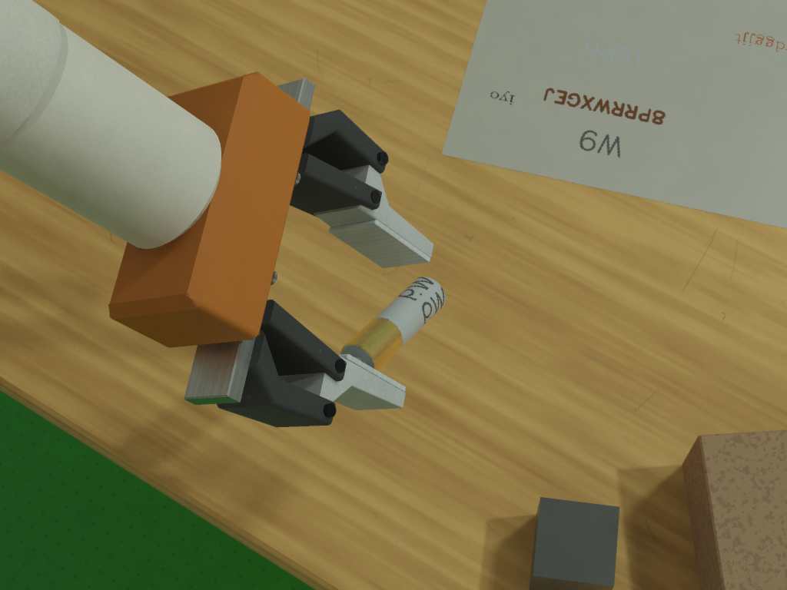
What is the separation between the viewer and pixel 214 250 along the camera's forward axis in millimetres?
369

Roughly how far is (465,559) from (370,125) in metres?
0.21

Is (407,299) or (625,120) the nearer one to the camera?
(407,299)

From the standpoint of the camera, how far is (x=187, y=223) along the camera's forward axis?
370mm

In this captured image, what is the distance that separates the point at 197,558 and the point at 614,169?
88.7cm

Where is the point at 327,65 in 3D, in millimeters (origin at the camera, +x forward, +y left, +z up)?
(627, 32, 111)

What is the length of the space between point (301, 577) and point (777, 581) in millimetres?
193

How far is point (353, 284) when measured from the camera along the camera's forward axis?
1.900 ft

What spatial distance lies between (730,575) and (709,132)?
0.22m

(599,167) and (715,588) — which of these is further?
(599,167)

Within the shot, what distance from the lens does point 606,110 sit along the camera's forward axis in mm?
610

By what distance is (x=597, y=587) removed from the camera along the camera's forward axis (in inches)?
19.64

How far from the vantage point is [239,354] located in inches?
15.24

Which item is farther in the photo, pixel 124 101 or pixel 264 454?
pixel 264 454

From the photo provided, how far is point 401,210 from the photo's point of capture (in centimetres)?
59.3

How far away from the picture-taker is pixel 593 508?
50.6 cm

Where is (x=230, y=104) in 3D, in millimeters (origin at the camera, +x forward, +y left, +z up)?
(387, 49, 57)
